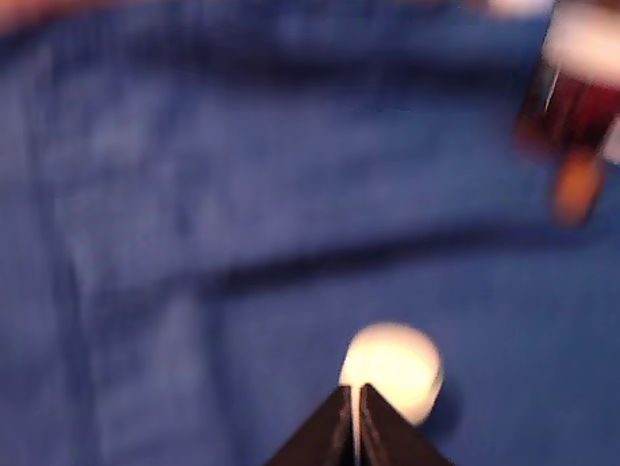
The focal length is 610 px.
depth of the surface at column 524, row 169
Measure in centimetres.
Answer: 43.7cm from the camera.
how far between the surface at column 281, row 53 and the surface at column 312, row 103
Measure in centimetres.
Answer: I'd say 3.9cm.
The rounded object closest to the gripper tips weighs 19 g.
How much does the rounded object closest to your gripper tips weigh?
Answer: 19 g
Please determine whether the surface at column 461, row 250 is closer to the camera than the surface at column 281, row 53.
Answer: Yes
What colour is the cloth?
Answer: The cloth is blue.
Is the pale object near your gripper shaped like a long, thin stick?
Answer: No, the pale object near my gripper is rounded.
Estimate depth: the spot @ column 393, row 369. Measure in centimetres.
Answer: 21.9cm, roughly.
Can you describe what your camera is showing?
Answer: A blurry view shows a rounded pale object by the dark tips of my gripper on a creased blue cloth, with a dark red and whitish item and a small orange shape at the upper right.
